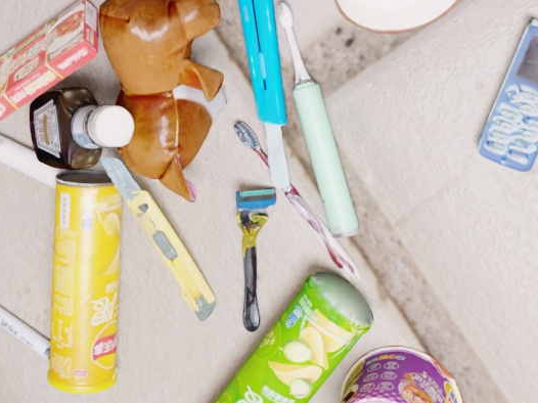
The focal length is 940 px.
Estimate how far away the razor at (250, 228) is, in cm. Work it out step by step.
Edges: (248, 188), (256, 330)
Real size across the line of sight ≈ 13.6 cm
Size in pixels = √((256 − 248)² + (330 − 188)²) = 142 px
Depth = focal length × real size / size in pixels = 940 × 13.6 / 142 = 90.0 cm
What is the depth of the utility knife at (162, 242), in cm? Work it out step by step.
Edges: (108, 149), (210, 314)
Real size across the line of sight ≈ 19.1 cm
Size in pixels = √((210 − 108)² + (314 − 149)²) = 194 px
Depth = focal length × real size / size in pixels = 940 × 19.1 / 194 = 92.5 cm
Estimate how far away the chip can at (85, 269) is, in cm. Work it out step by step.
Edges: (89, 170), (82, 393)
Real size across the line of sight ≈ 22.5 cm
Size in pixels = √((89 − 82)² + (393 − 170)²) = 223 px
Depth = focal length × real size / size in pixels = 940 × 22.5 / 223 = 94.8 cm
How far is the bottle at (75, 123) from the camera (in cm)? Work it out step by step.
Edges: (30, 127), (134, 128)
Real size across the line of sight ≈ 9.8 cm
Size in pixels = √((134 − 30)² + (128 − 127)²) = 104 px
Depth = focal length × real size / size in pixels = 940 × 9.8 / 104 = 88.6 cm
